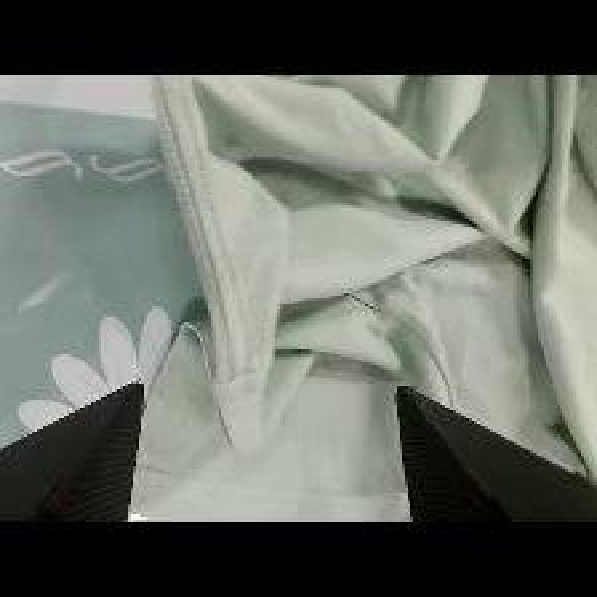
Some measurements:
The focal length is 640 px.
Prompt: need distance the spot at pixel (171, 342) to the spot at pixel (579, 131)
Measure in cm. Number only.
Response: 27.9

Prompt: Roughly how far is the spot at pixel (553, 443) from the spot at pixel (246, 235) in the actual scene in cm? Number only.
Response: 30.1

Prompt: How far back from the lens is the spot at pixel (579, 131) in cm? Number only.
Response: 38.0

